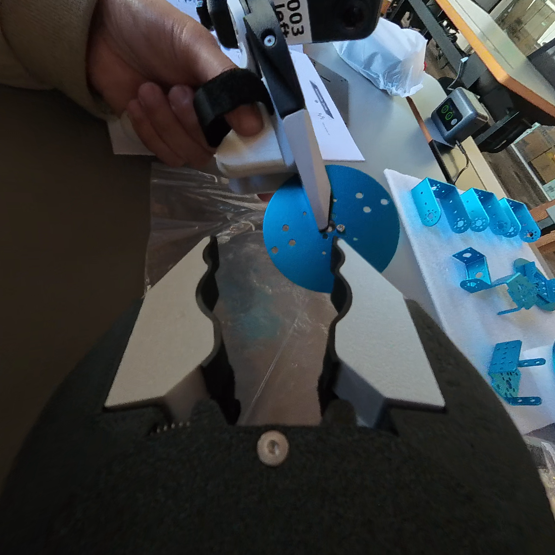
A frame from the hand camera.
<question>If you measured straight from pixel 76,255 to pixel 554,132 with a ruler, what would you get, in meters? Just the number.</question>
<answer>4.787</answer>
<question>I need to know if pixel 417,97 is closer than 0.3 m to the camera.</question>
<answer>No.</answer>
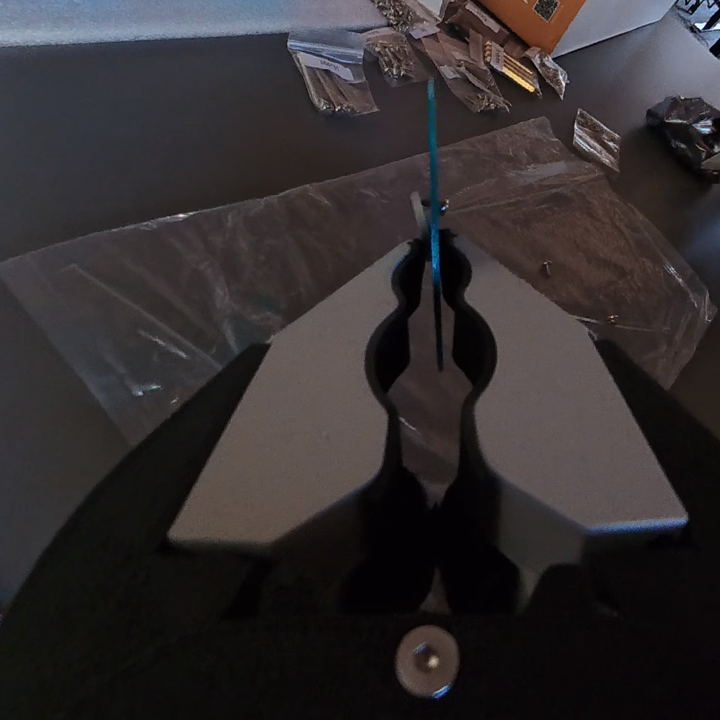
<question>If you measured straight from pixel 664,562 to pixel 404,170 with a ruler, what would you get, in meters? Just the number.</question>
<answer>0.229</answer>
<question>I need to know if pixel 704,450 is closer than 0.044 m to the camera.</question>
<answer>No.</answer>
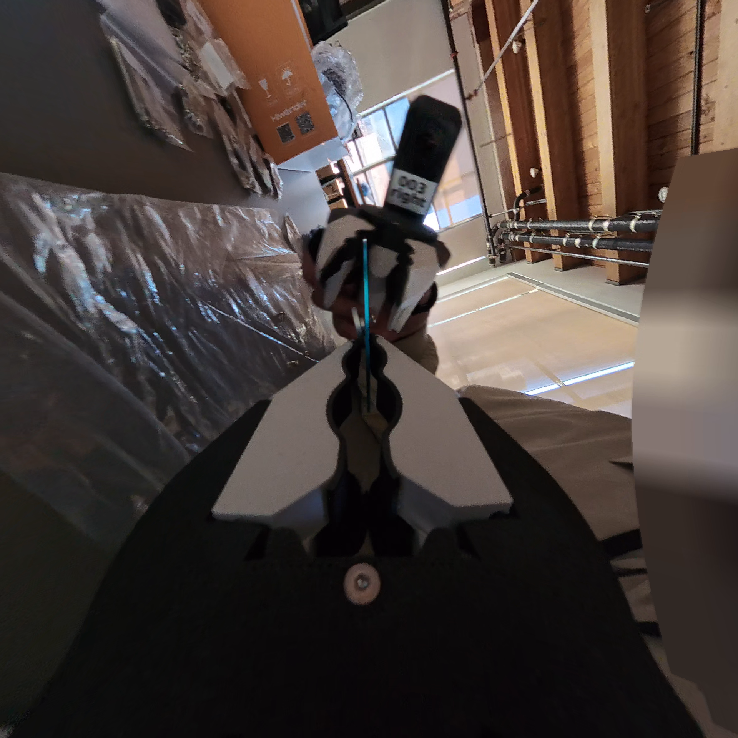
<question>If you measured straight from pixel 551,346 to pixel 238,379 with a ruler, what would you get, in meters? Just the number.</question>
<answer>3.496</answer>
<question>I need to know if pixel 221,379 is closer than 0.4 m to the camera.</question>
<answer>Yes.</answer>
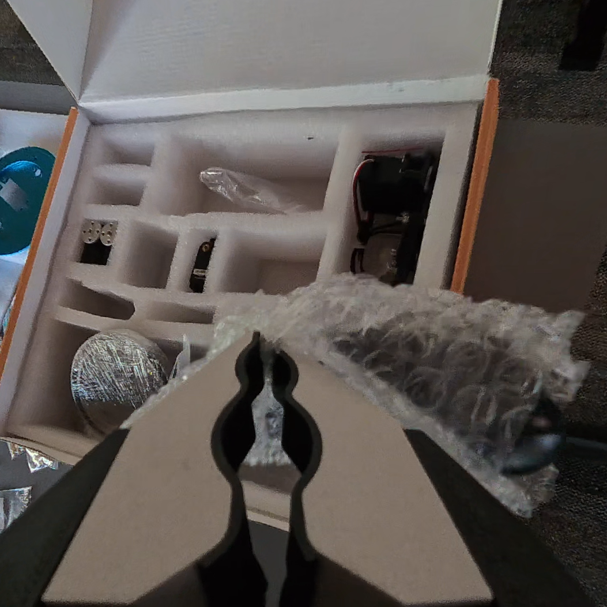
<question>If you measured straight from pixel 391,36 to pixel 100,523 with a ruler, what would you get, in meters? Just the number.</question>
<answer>0.346</answer>
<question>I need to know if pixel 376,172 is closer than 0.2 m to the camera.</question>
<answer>No.</answer>
